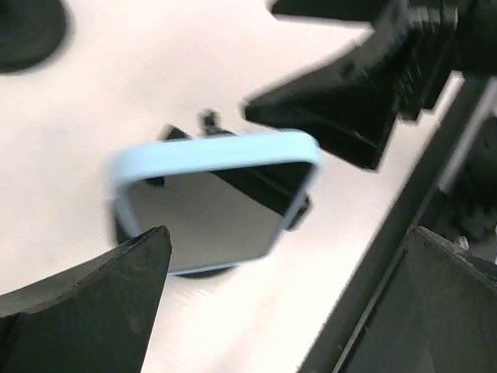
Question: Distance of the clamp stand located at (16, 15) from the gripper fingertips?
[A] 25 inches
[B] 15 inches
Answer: B

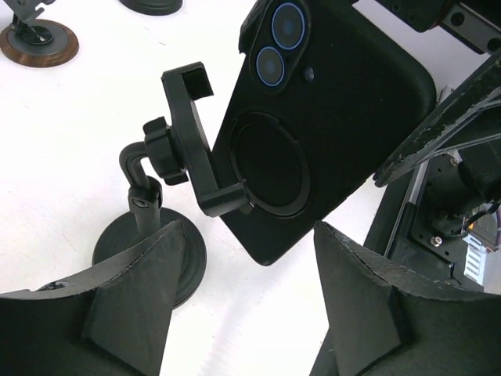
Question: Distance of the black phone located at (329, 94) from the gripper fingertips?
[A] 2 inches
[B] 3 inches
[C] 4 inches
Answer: B

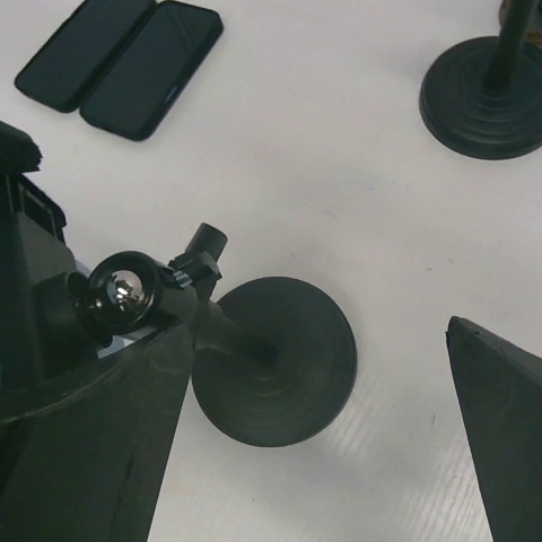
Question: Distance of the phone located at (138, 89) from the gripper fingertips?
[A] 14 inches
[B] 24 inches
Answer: A

